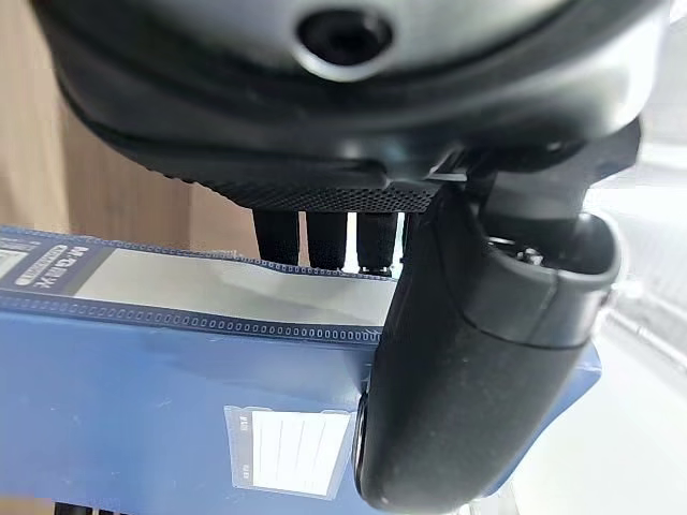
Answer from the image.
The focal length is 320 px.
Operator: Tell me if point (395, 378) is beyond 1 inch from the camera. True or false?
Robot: True.
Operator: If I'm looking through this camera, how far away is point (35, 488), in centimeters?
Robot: 15.9 centimeters.
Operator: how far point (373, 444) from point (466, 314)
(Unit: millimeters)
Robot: 50 millimeters.
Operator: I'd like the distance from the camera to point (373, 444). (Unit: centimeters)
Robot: 8.8 centimeters.
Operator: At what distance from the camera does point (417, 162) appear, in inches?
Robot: 2.4 inches.
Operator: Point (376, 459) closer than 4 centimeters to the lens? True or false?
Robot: False.
